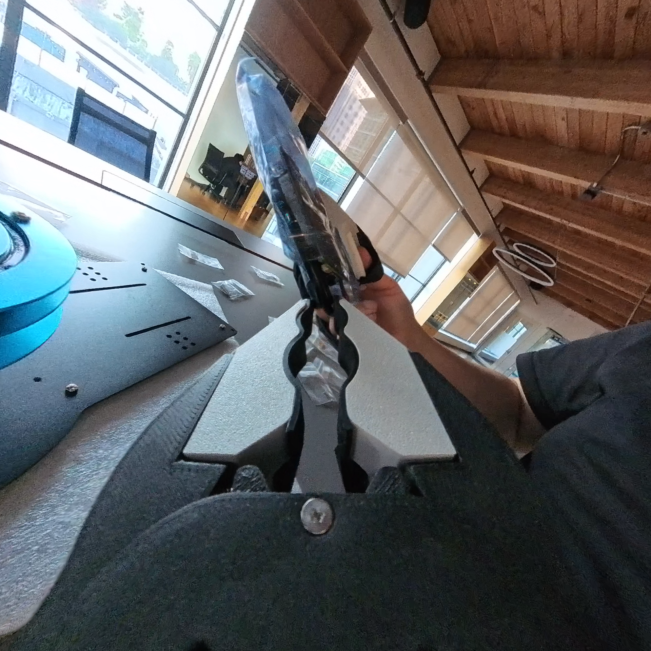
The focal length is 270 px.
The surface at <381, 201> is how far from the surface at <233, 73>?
8.9 ft.
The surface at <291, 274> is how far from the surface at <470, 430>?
2.0 ft.
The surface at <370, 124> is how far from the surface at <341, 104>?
1.7 ft.
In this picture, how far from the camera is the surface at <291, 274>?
2.1 ft.
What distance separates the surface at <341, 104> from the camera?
10.6 ft.
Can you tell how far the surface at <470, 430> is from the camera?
0.2 ft.
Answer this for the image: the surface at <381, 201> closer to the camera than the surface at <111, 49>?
No.
